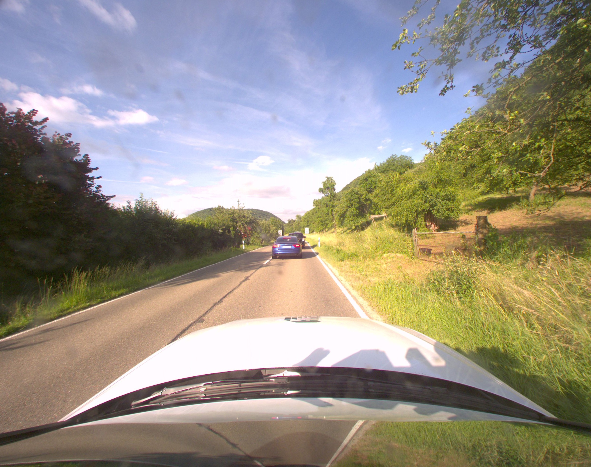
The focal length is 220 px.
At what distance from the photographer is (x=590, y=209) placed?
12.4 meters

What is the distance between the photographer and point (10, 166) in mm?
6490

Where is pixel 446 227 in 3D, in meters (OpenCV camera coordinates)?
(11.78, -0.33, 17.70)

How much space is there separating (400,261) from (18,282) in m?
14.3

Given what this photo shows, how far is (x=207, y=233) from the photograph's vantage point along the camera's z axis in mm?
21829

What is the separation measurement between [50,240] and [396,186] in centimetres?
1817

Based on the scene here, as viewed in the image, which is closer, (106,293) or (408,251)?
(106,293)

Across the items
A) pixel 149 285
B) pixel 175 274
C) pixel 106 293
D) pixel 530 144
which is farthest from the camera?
pixel 175 274

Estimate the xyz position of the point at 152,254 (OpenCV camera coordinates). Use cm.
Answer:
(-951, 140, 1427)

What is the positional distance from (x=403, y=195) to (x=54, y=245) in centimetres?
1805

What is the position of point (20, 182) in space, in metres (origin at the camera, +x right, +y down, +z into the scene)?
(-8.23, -1.46, 6.53)

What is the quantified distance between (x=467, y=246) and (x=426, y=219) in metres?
11.2

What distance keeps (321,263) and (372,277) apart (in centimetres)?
383

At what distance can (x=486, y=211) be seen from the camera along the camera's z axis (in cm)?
1818

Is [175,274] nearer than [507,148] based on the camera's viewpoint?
No

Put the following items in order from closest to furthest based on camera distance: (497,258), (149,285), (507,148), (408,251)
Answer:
(507,148) < (497,258) < (149,285) < (408,251)

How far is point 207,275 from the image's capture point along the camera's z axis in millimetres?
8565

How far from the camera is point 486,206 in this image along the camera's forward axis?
20029 millimetres

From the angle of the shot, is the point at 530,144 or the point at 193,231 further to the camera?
the point at 193,231

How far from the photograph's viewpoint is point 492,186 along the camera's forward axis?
16.1m

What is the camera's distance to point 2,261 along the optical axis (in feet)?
21.0

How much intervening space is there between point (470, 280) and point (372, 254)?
7.51m

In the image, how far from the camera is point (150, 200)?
46.2 ft
